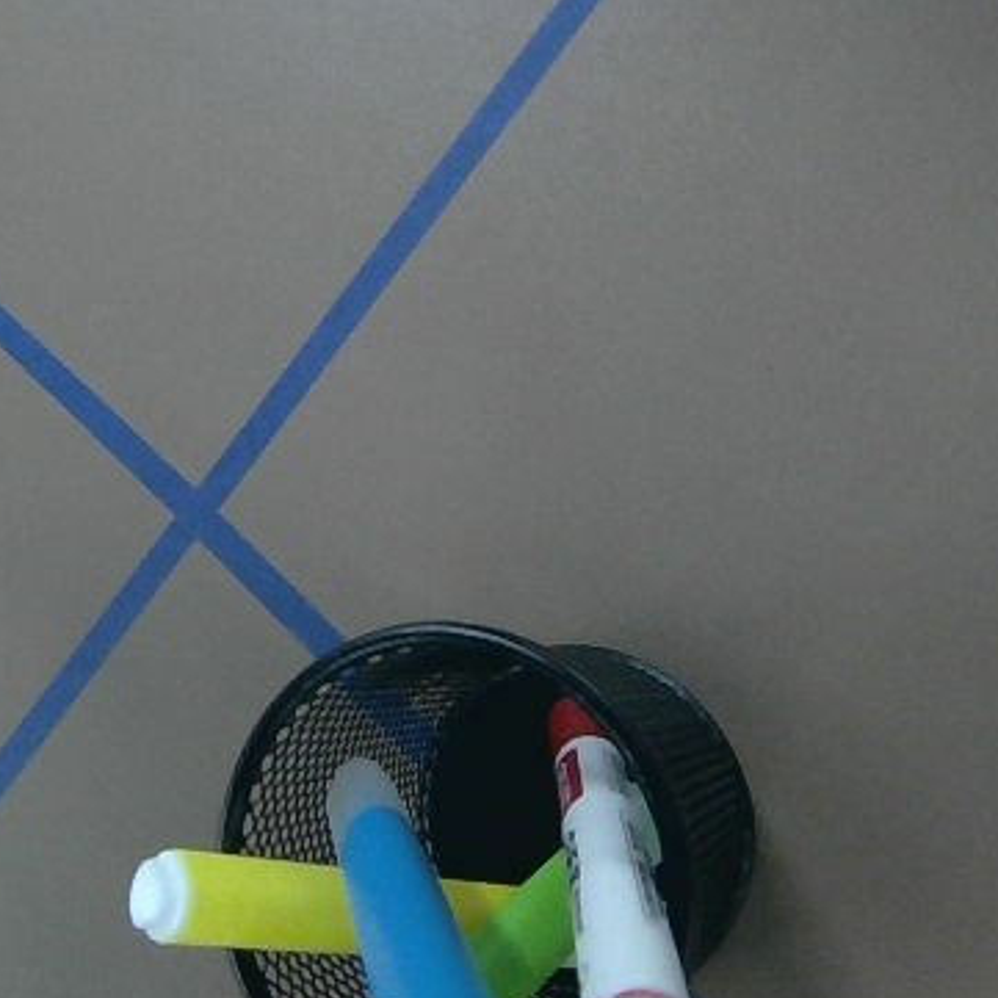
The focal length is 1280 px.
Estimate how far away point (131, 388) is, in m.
0.389
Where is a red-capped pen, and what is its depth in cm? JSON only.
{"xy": [604, 869], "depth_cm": 20.3}
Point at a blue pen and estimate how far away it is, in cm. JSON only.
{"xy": [407, 927], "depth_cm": 18.6}
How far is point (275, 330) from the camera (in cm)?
37.1
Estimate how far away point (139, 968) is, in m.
0.351
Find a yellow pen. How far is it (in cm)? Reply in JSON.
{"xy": [286, 905], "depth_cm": 22.7}
